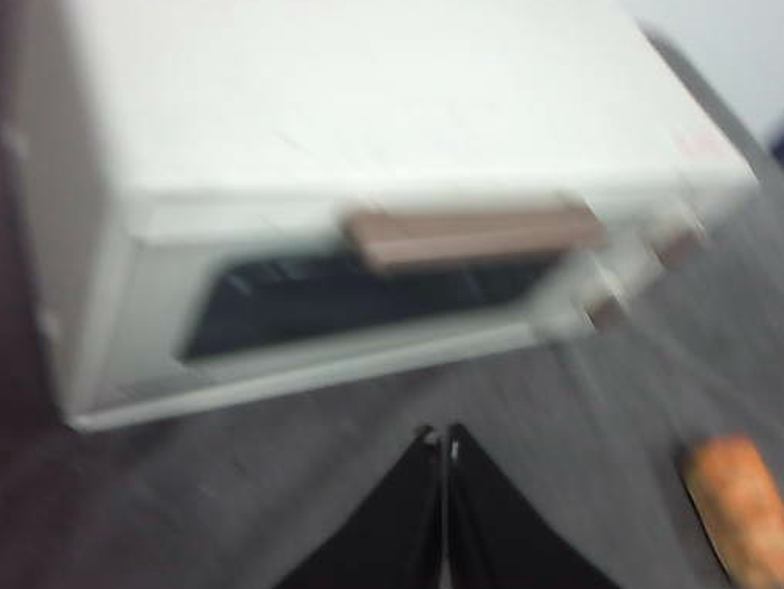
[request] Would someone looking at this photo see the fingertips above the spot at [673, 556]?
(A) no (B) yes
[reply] (B) yes
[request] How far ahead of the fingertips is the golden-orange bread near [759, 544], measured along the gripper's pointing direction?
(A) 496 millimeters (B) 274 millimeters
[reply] (B) 274 millimeters
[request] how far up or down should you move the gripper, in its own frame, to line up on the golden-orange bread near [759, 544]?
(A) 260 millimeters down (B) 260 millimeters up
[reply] (A) 260 millimeters down
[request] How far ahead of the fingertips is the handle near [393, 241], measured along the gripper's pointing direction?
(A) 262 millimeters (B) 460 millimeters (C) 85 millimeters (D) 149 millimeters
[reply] (D) 149 millimeters
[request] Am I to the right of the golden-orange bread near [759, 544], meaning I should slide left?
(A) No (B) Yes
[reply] (A) No
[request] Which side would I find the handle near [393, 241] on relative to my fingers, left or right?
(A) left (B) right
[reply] (A) left
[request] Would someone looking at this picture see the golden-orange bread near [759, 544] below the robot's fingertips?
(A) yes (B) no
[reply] (A) yes
